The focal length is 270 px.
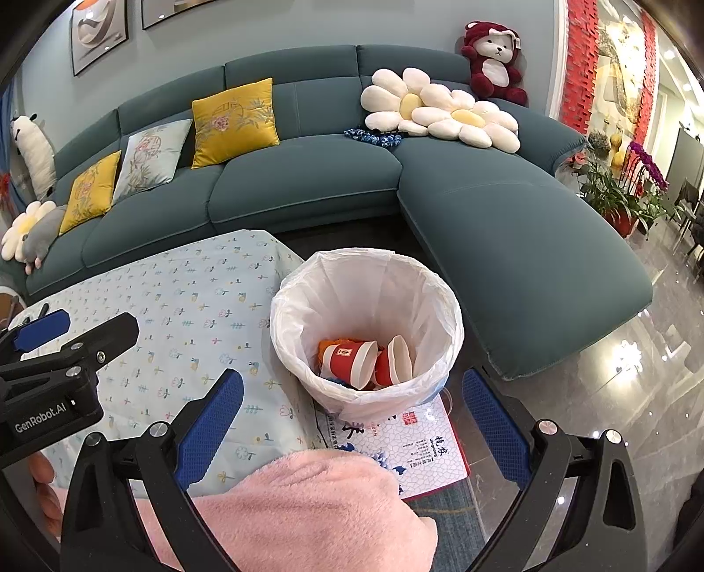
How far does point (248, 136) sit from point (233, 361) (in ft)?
3.466

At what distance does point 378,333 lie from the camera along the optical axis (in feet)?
1.793

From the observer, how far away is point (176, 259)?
0.506m

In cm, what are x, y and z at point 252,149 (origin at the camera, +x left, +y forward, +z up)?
(44.7, 102.6, 64.6)

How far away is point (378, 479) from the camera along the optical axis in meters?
0.256

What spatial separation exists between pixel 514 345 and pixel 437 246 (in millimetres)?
333

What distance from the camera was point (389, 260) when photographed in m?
0.441

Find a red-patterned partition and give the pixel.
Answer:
[580, 66]

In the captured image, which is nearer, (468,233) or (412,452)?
(412,452)

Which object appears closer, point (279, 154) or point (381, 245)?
point (279, 154)

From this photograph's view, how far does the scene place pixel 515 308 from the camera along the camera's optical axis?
0.465 m

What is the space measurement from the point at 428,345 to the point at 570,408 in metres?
0.754

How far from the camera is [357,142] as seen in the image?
988 millimetres

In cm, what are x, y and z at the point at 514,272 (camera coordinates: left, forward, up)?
(-33.2, 49.4, 4.8)

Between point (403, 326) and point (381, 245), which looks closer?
point (403, 326)

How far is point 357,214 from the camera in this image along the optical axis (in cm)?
100.9

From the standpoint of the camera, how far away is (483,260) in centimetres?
54.3

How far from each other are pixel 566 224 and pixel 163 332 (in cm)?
99.0
